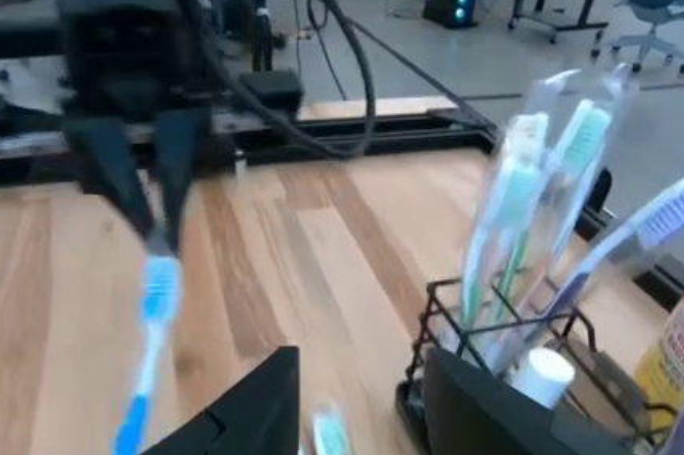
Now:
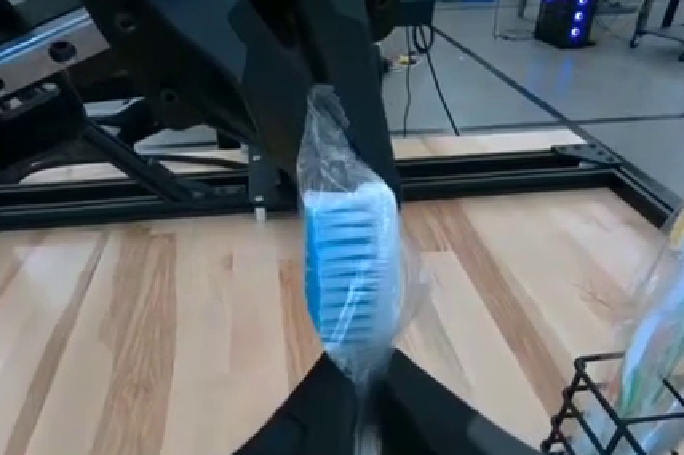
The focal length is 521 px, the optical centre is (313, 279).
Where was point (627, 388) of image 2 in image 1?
[466, 304]
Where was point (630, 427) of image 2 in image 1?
[471, 338]
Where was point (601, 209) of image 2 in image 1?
[472, 167]
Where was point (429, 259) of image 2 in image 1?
[312, 215]
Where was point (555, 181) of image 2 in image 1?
[429, 141]
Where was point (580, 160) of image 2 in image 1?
[452, 122]
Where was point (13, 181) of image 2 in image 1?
out of view
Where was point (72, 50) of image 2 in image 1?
out of view
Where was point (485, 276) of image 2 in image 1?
[364, 229]
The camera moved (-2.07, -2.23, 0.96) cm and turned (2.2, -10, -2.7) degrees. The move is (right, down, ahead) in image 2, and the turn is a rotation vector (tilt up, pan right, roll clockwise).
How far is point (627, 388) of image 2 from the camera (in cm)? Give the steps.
Same point in image 1: (466, 304)
Lens distortion: small
With the camera's turn undone = (466, 304) rotated by (-2.2, 10, 2.7) degrees = (570, 337)
Shift in x = 570 - 627 = -57 px
Pixels from centre = 570 - 313 = 257 px
Depth = (focal length * move right - pixels from centre * move ahead) / shift = (521 * (-2.07) - 257 * 0.96) / (-57) = (-1078.47 - 246.72) / (-57) = -1325.19 / (-57) = 23.2 cm
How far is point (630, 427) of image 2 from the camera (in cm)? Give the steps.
Same point in image 1: (471, 338)
Lens distortion: small
With the camera's turn undone = (471, 338) rotated by (-2.2, 10, 2.7) degrees = (574, 374)
Shift in x = 574 - 630 = -56 px
Pixels from centre = 574 - 313 = 261 px
Depth = (focal length * move right - pixels from centre * move ahead) / shift = (521 * (-2.07) - 261 * 0.96) / (-56) = (-1078.47 - 250.56) / (-56) = -1329.03 / (-56) = 23.7 cm
